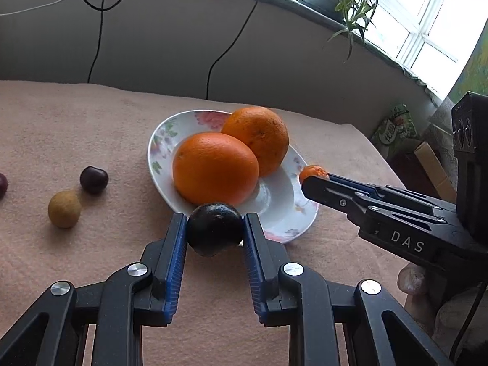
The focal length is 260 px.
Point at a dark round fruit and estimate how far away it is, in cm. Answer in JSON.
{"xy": [214, 228], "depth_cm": 10.7}
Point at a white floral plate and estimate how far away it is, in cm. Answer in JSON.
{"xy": [286, 213], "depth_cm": 24.0}
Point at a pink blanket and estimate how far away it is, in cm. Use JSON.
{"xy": [214, 364], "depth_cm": 13.0}
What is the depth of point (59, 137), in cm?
23.4
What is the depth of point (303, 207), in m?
0.24
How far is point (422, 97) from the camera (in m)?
0.77
